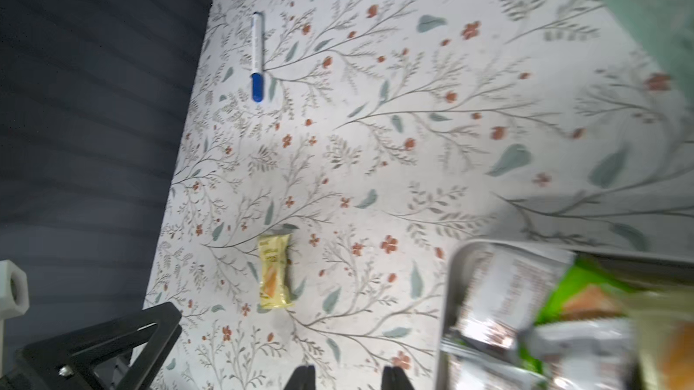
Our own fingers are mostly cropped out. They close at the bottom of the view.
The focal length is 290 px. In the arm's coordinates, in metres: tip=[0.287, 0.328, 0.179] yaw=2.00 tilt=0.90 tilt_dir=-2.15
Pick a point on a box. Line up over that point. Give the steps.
Box: pixel (449, 377)
Where the gripper would land: (453, 340)
Error right in the picture ≈ -0.006 m
Error up in the picture ≈ -0.023 m
Picture right, in the arm's axes = (cos(yaw), sin(yaw)) = (cos(2.00), sin(2.00)) = (-0.416, 0.909)
Picture up, in the arm's axes = (-sin(yaw), cos(yaw)) = (-0.909, -0.416)
Move = error right × picture right + error up × picture up = -0.006 × (-0.416, 0.909) + (-0.023) × (-0.909, -0.416) = (0.023, 0.004) m
New position = tip + move = (0.287, 0.328) + (0.023, 0.004) = (0.310, 0.332) m
Distance to move = √(0.023² + 0.004²) = 0.023 m
Lined up before the move (within 0.02 m)? 0.023 ≥ 0.02, so no
